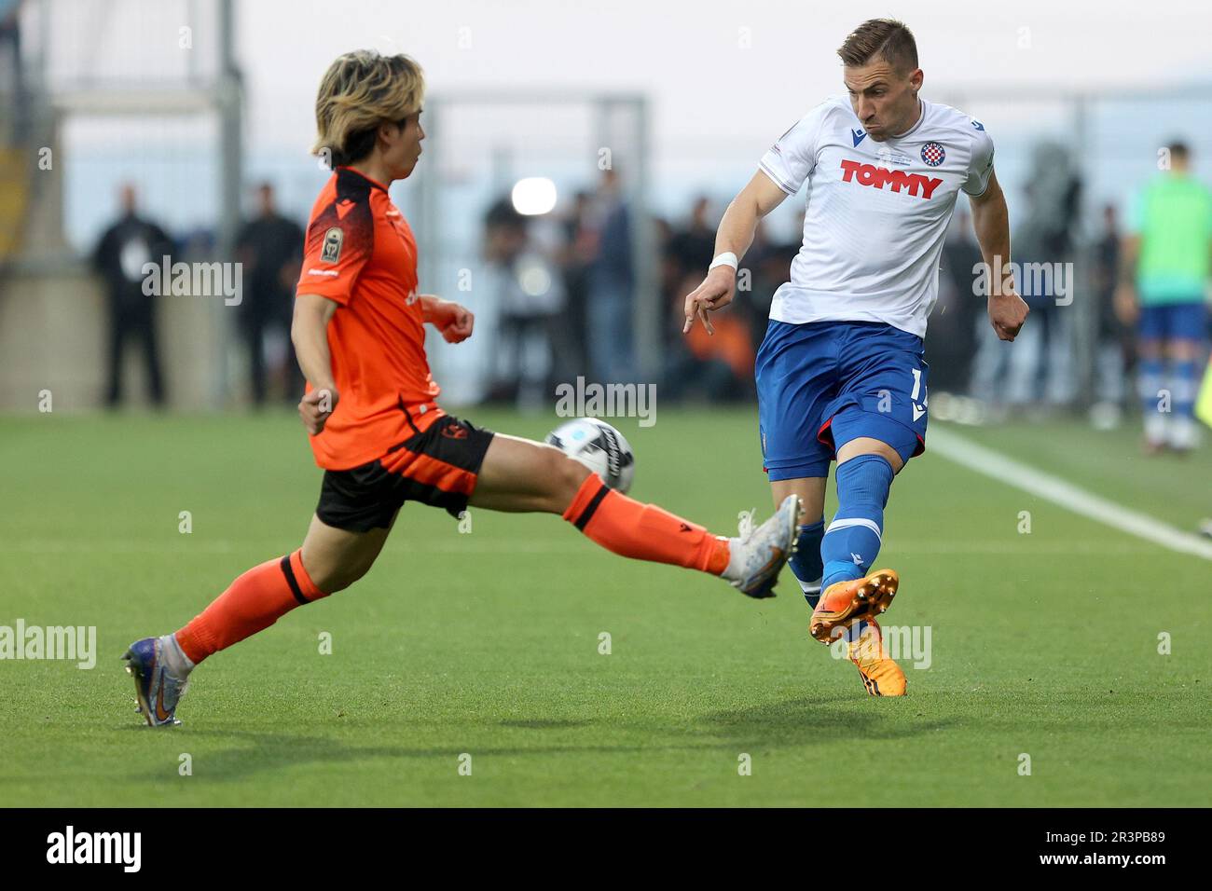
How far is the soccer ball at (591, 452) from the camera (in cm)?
591.4
